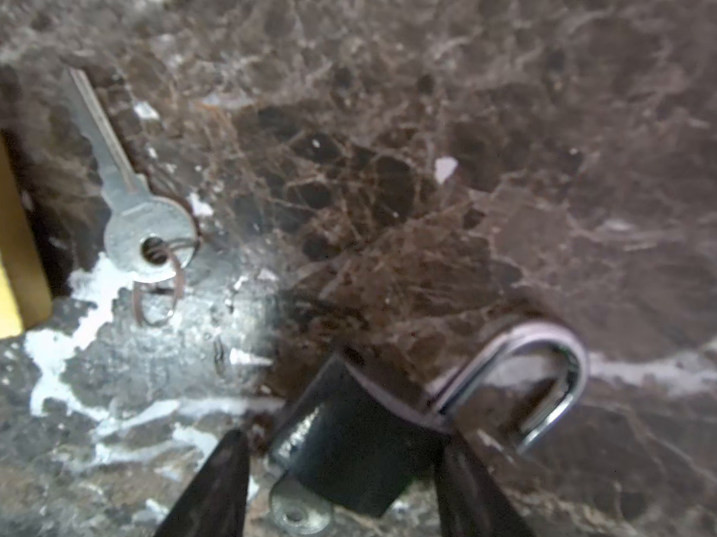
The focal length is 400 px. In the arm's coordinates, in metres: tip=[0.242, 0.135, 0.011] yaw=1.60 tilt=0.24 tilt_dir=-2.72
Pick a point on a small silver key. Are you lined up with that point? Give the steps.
Small silver key: at (150, 226)
Spot straight below the gripper: (335, 452)
Error right in the image ≈ -0.040 m
Error up in the image ≈ 0.050 m
Image right, in the arm's axes = (cos(yaw), sin(yaw)) = (cos(1.60), sin(1.60)) = (-0.029, 1.000)
Image up, in the arm's axes = (-sin(yaw), cos(yaw)) = (-1.000, -0.029)
Move = error right * image right + error up * image up = -0.040 * (-0.029, 1.000) + 0.050 * (-1.000, -0.029) = (-0.049, -0.041) m
Goal = tip + move = (0.242, 0.135) + (-0.049, -0.041) = (0.193, 0.094) m
Distance to move = sqrt((-0.049)^2 + (-0.041)^2) = 0.064 m
Lined up (within 0.02 m)? 0.064 >= 0.02, so no
